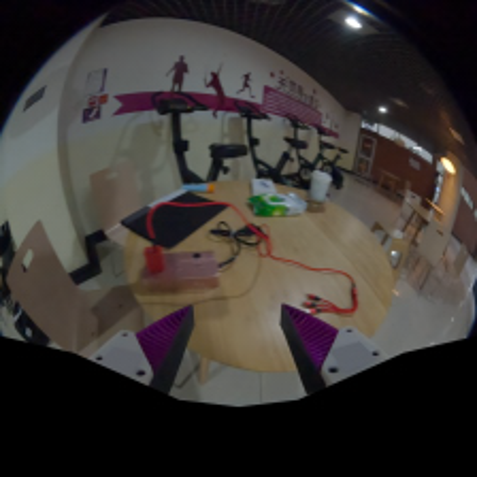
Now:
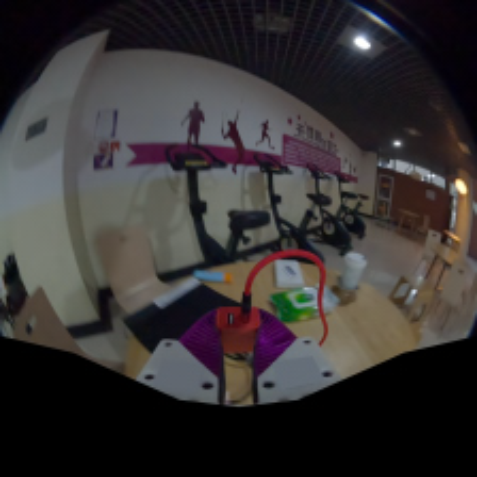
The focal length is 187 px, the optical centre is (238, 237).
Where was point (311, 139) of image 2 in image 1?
[293, 92]
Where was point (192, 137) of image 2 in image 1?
[176, 86]
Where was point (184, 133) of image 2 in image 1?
[168, 82]
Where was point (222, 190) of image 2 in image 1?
[202, 133]
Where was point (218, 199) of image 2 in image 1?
[199, 139]
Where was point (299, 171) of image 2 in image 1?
[278, 119]
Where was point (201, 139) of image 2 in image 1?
[184, 88]
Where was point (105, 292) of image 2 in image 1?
[92, 238]
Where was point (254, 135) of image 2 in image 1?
[235, 84]
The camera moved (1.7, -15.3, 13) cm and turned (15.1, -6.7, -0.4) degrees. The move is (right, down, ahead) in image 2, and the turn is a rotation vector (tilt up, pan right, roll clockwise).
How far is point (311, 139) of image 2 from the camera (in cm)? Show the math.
Same point in image 1: (293, 92)
Lens distortion: too large to triangulate
Estimated depth ~ 306.8 cm
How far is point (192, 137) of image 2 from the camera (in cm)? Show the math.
Same point in image 1: (176, 86)
Lens distortion: too large to triangulate
Estimated depth ~ 170.6 cm
